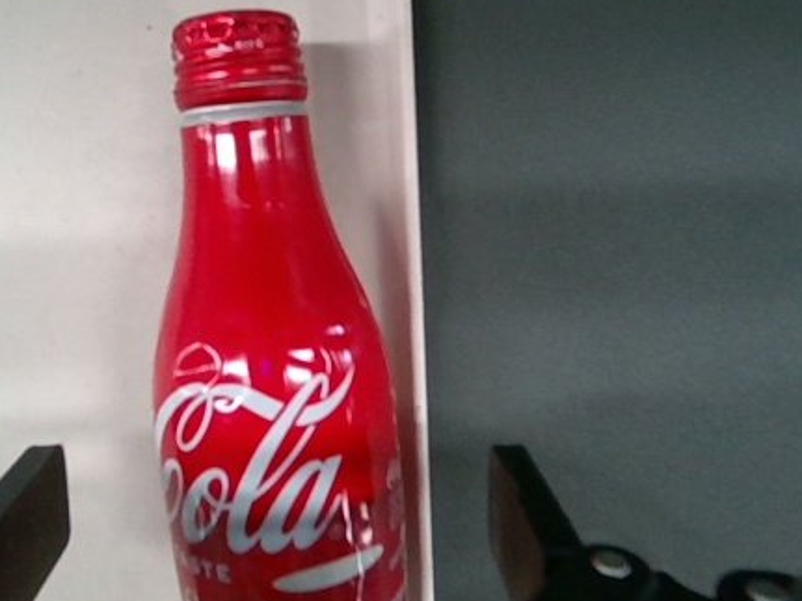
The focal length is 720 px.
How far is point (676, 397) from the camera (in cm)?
18.5
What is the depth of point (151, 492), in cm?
18.3
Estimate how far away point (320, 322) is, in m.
0.14
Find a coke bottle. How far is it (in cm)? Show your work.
Pixel: (276, 434)
Endpoints: (156, 350), (376, 328)
Size in pixels = sqrt((376 - 156)^2 + (350 - 328)^2) = 221 px
Physical size: about 4.7 cm
Depth = focal length * physical size / size in pixels = 720 * 4.7 / 221 = 15.3 cm
